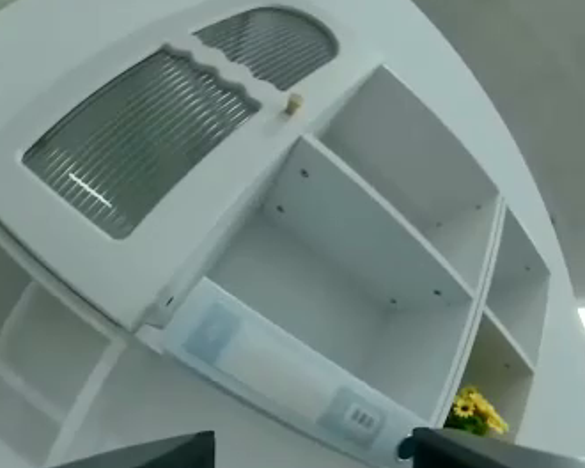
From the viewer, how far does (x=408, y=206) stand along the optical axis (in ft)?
2.557

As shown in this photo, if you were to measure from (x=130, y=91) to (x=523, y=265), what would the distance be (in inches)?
37.65

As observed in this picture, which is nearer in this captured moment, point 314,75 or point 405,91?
point 314,75

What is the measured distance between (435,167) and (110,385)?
0.865 metres

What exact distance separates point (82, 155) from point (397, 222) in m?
0.429

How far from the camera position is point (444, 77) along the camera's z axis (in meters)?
1.374

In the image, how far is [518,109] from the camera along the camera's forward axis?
1.619 meters

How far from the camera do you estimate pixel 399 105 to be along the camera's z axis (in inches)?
23.51

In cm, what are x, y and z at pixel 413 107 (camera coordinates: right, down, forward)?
(27.1, -30.4, 58.2)

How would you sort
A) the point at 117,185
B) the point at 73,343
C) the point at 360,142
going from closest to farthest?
the point at 117,185
the point at 73,343
the point at 360,142

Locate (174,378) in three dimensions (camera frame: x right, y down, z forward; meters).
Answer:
(-0.225, 0.256, 0.428)

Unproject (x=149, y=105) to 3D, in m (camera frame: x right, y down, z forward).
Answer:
(-0.181, -0.171, 0.325)

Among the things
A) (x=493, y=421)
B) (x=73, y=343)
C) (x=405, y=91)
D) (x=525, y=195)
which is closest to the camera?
(x=493, y=421)

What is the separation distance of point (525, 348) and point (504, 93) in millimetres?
2031

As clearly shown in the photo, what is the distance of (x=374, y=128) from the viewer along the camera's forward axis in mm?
677

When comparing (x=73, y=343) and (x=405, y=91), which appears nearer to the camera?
(x=73, y=343)

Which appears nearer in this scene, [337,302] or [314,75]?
[314,75]

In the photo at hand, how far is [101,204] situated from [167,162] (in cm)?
8.6

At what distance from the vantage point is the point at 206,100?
353 mm

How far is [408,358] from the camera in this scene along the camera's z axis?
0.444m

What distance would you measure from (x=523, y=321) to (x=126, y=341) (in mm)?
851

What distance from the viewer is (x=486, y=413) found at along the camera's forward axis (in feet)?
1.085

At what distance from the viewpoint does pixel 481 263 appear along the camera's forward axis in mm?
456
